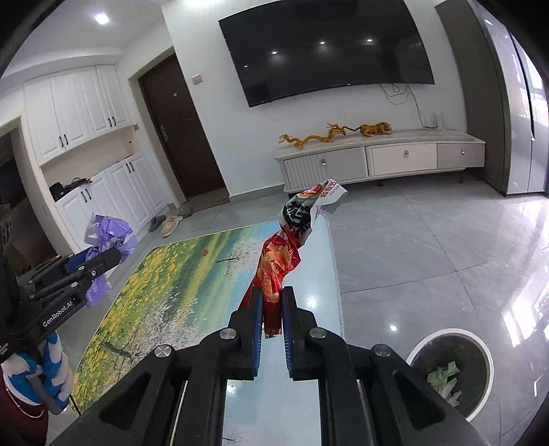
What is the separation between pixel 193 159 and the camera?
248.5cm

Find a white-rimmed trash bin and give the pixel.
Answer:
(453, 374)

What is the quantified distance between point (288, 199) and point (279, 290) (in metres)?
1.72

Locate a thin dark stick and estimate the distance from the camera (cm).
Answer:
(228,259), 47.2 cm

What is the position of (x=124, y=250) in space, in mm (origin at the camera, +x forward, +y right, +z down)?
(179, -150, 12)

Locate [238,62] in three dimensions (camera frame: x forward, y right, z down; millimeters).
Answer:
(1185, -251, -1362)

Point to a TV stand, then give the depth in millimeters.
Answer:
(377, 161), 1314 millimeters

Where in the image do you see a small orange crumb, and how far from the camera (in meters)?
(205,253), 0.521 meters

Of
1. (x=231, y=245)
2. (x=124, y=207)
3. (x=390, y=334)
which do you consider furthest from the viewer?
(x=124, y=207)

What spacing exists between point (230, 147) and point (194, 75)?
786 millimetres

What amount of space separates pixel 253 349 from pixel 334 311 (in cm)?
23.7

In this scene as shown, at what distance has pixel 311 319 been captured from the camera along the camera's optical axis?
95 millimetres

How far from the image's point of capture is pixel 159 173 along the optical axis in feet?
8.00

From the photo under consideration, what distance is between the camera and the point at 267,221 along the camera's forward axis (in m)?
1.58

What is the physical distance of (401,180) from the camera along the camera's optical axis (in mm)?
1505

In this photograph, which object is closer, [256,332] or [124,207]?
[256,332]

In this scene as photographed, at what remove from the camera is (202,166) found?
2525mm

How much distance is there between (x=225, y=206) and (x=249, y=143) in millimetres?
711

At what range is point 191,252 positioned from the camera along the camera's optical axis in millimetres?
552

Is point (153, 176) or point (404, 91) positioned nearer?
point (404, 91)

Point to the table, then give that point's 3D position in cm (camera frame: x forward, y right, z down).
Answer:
(172, 292), at (43.3, -22.6, 12.0)

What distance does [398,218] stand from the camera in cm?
113.2
